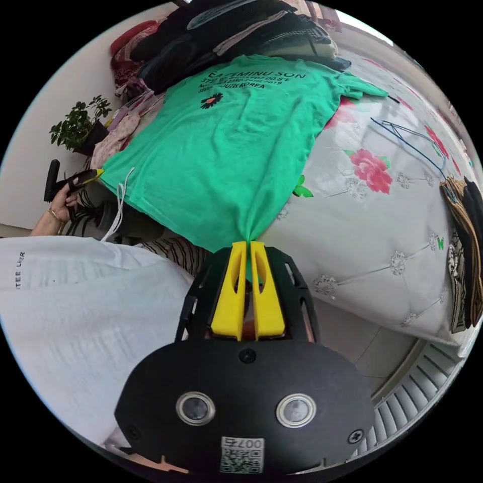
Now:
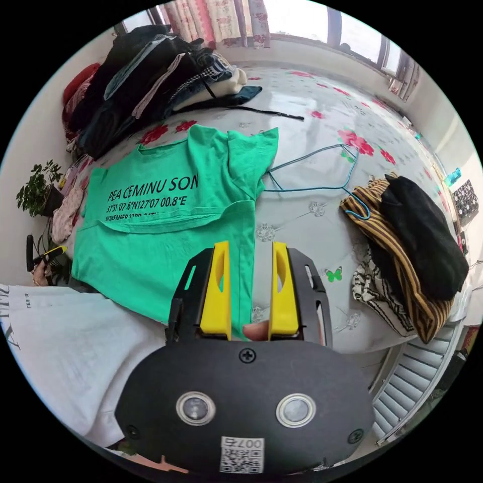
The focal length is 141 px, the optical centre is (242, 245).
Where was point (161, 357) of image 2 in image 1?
on the gripper
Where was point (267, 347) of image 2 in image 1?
on the gripper
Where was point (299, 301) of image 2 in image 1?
on the gripper
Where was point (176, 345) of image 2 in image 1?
on the gripper
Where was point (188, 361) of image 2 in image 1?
on the gripper
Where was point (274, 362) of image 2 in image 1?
on the gripper
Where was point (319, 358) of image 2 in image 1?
on the gripper
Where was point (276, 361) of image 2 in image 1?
on the gripper
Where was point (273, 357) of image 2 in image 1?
on the gripper
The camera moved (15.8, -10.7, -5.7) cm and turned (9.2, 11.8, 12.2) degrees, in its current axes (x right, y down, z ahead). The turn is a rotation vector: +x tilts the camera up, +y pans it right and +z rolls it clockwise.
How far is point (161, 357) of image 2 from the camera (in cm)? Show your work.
Match in image 1: it moves with the camera, so can't triangulate
Estimated depth: about 4.0 cm
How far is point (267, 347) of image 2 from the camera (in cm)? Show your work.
Match in image 1: it moves with the camera, so can't triangulate
Estimated depth: about 4.6 cm
